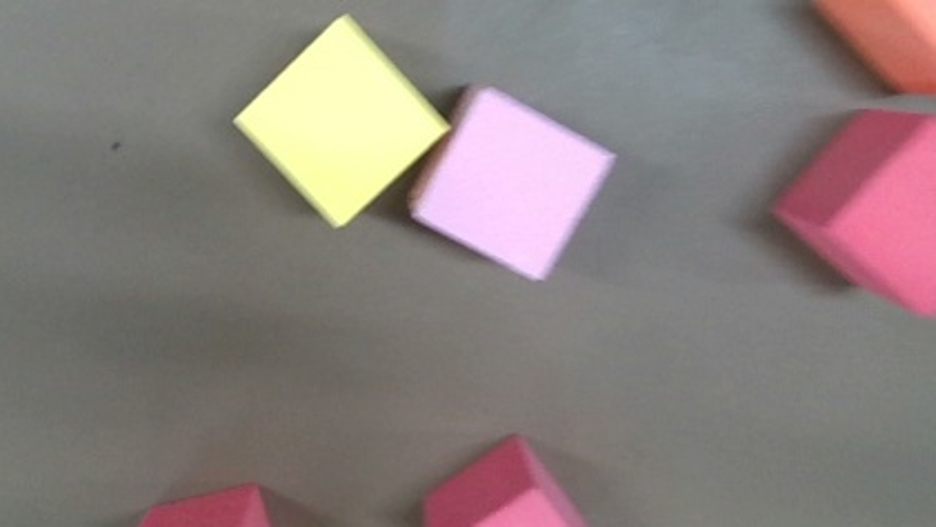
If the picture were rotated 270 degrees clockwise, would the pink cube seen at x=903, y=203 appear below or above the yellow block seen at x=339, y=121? above
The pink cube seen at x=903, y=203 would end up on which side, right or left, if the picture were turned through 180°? left
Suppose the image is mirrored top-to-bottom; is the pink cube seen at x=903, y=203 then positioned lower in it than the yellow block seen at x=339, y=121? no
